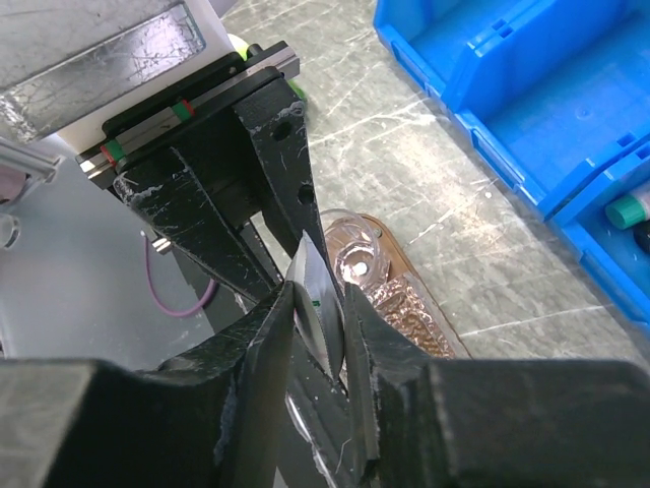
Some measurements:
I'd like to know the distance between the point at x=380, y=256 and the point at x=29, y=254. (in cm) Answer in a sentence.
Measured in 3D, the distance from the point at x=380, y=256 to the point at x=29, y=254 is 65.6 centimeters.
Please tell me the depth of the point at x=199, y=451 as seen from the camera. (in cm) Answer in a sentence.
The distance between the camera and the point at x=199, y=451 comes out to 5.7 centimeters.
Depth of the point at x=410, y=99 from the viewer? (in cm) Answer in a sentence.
As far as I can tell, the point at x=410, y=99 is 50.0 centimeters from the camera.
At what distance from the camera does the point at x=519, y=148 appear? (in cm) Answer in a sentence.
The z-distance from the camera to the point at x=519, y=148 is 43.6 centimeters.
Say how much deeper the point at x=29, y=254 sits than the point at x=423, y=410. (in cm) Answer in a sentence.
Subtracting the depth of the point at x=423, y=410 from that of the point at x=29, y=254 gives 67.1 centimeters.
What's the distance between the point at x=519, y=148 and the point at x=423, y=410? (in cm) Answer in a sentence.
The 3D distance between the point at x=519, y=148 and the point at x=423, y=410 comes to 46.2 centimeters.
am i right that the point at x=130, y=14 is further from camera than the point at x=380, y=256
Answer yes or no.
No
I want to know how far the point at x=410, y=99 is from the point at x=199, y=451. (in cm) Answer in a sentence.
Taking depth into account, the point at x=410, y=99 and the point at x=199, y=451 are 50.4 centimeters apart.
